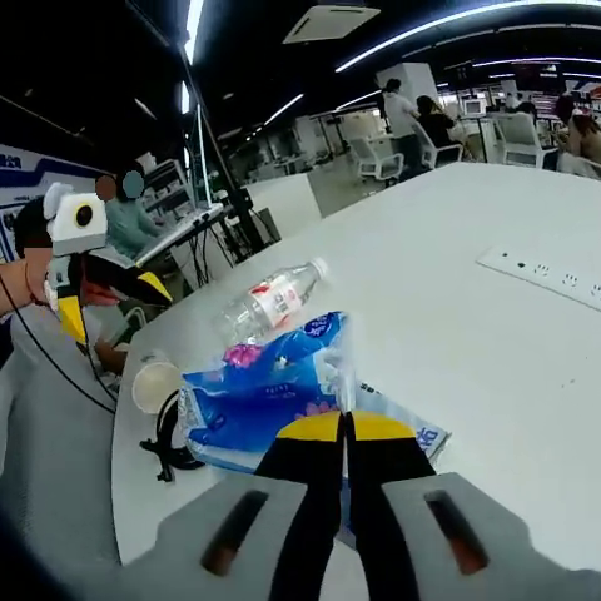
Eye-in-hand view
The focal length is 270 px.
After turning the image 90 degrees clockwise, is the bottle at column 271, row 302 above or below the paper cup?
below
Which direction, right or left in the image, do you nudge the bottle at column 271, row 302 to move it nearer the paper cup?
left
